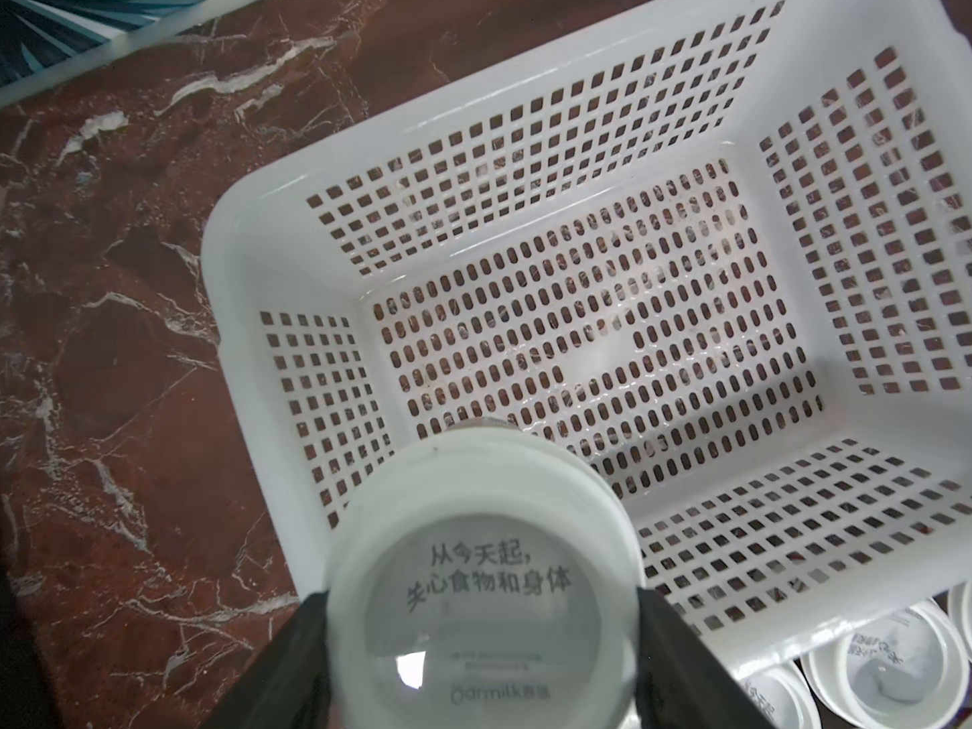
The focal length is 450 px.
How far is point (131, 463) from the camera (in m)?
0.298
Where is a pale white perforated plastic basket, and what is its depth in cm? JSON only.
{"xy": [693, 242], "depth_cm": 29.8}
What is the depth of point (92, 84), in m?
0.311
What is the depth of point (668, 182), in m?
0.303
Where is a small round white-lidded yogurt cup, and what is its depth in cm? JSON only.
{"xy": [890, 675], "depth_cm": 22.9}
